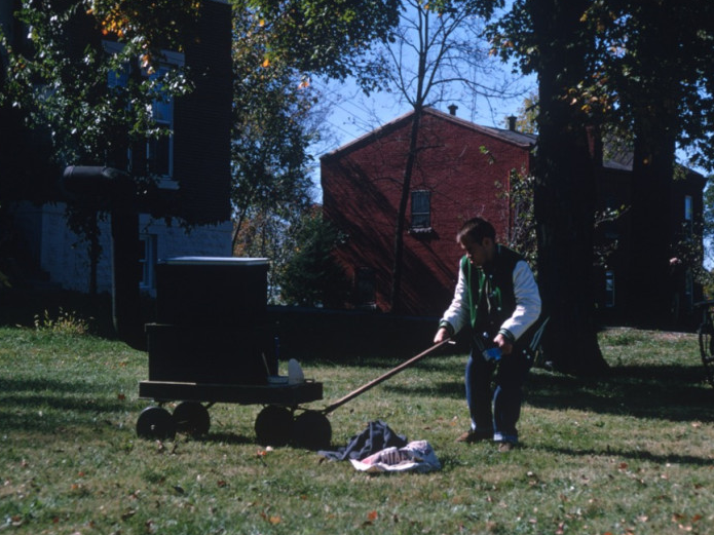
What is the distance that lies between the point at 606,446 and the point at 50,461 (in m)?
4.70

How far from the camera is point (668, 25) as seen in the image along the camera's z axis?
13.6 metres

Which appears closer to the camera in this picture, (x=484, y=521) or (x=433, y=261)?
(x=484, y=521)

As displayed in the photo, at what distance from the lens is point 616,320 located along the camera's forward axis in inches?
1449

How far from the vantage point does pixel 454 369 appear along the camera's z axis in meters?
15.6

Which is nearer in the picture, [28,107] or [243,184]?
[28,107]

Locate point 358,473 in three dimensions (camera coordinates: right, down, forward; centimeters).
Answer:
(1, 148, 698)

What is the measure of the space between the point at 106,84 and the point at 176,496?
12055mm

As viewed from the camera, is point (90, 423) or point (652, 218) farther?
point (652, 218)

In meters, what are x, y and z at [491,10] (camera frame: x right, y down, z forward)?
(2.47, -4.74, 18.37)

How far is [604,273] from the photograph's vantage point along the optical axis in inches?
1482

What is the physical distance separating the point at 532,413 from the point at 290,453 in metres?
4.07

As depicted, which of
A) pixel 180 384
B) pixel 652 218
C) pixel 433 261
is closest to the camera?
pixel 180 384

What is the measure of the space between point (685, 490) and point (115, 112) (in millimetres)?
11763

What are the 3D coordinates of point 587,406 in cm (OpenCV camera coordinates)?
(273, 165, 1176)

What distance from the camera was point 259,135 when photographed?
41448mm

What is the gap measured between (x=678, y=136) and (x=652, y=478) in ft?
28.6

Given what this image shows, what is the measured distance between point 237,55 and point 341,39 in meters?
19.1

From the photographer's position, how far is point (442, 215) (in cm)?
4002

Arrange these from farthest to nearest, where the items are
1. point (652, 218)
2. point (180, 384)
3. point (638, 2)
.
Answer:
point (652, 218) → point (638, 2) → point (180, 384)

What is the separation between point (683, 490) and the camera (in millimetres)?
6717

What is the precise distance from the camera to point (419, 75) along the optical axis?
3096cm

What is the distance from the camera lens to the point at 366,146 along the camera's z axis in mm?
42328
